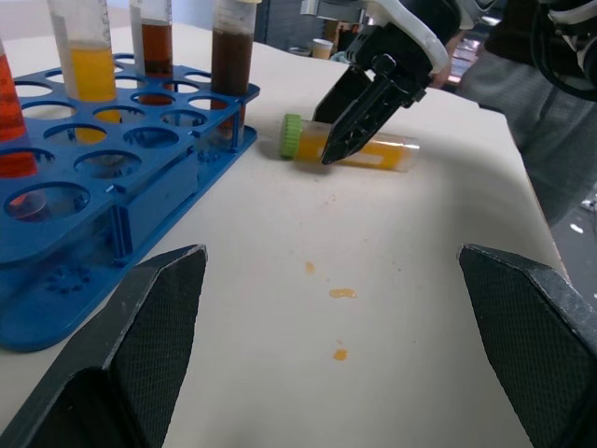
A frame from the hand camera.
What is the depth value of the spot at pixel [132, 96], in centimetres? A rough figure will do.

25

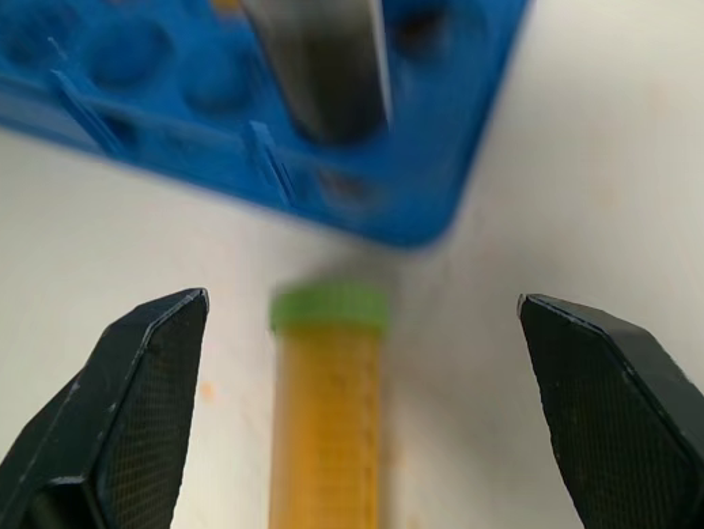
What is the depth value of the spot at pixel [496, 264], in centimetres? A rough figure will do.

18

